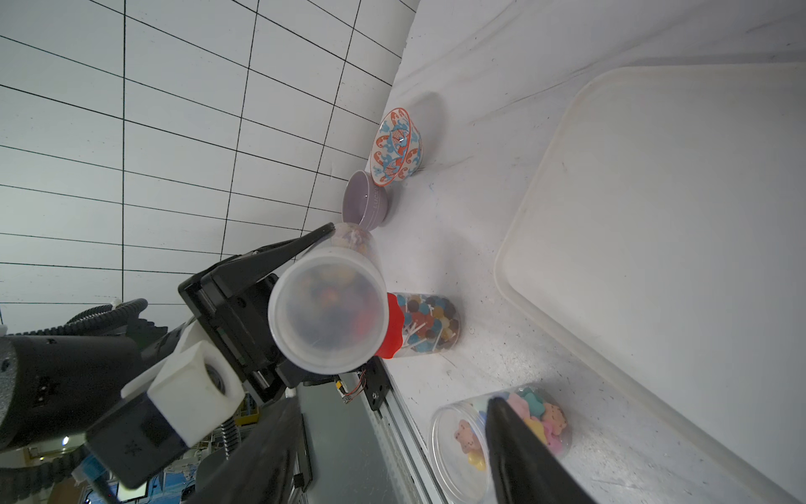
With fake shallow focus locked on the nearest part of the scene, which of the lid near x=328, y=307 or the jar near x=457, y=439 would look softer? The jar
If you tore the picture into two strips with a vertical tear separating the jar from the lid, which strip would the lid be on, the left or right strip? Left
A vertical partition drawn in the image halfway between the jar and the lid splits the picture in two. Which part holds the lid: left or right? Left
